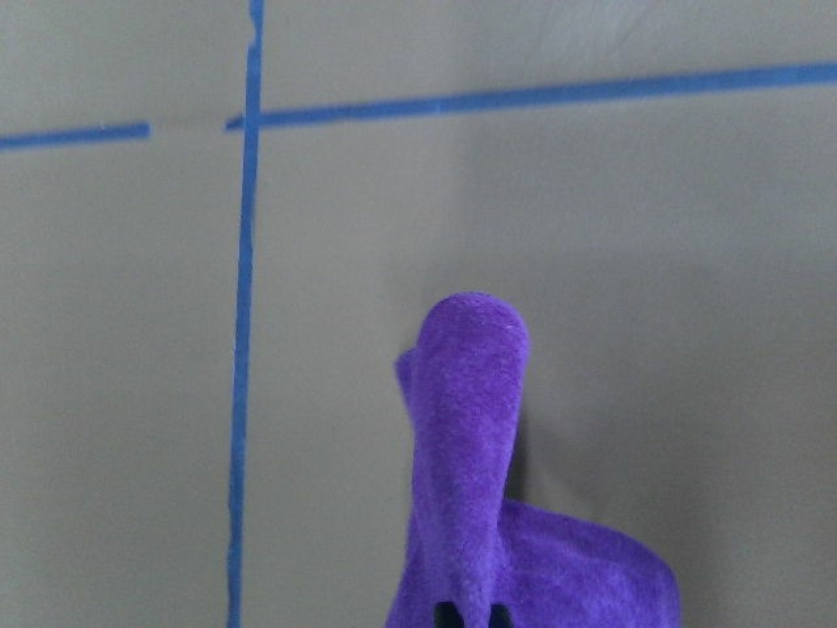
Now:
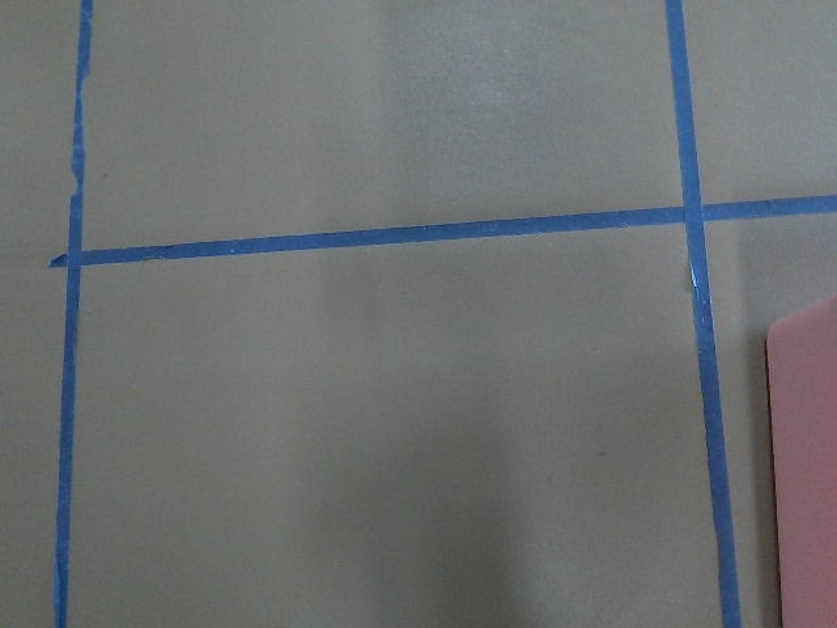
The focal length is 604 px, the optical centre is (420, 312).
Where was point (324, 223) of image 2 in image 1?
[557, 74]
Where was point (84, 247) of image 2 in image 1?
[262, 108]
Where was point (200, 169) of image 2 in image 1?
[401, 11]
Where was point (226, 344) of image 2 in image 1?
[429, 223]
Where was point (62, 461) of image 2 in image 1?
[237, 350]
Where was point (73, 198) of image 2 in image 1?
[251, 49]
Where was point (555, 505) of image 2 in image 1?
out of view
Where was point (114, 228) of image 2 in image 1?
[298, 85]
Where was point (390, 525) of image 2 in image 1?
[630, 449]
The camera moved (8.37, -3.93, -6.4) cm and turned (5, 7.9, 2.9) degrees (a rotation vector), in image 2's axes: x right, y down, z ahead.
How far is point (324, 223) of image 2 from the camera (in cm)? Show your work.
In image 1: (557, 74)
Lens distortion: small
Corrected for the turn = (557, 74) rotated by (-5, -7.9, -2.9) degrees = (459, 133)
Shift in x = 459 - 324 = 135 px
Pixels from centre = 459 - 420 = 39 px
Depth = (focal length · move right - pixels from centre · move ahead) / shift = (604 · 8.37 - 39 · (-6.4)) / 135 = (5055.48 - (-249.6)) / 135 = 5305.08 / 135 = 39.3 cm
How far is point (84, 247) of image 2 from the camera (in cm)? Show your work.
In image 1: (262, 108)
Lens distortion: small
Corrected for the turn = (262, 108) rotated by (-5, -7.9, -2.9) degrees = (165, 167)
Shift in x = 165 - 84 = 81 px
Pixels from centre = 165 - 420 = -255 px
Depth = (focal length · move right - pixels from centre · move ahead) / shift = (604 · 8.37 - (-255) · (-6.4)) / 81 = (5055.48 - 1632) / 81 = 3423.48 / 81 = 42.3 cm
